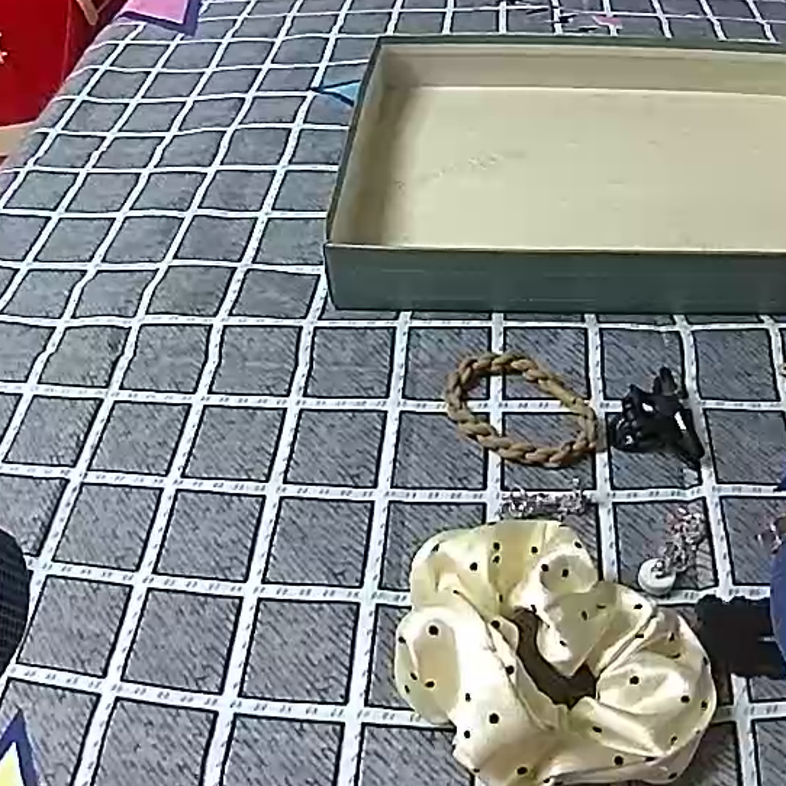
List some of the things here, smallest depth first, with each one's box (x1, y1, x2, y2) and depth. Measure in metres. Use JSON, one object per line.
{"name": "black hair claw clip", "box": [608, 367, 705, 470], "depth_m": 0.319}
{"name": "brown braided hair tie", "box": [442, 351, 603, 468], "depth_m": 0.330}

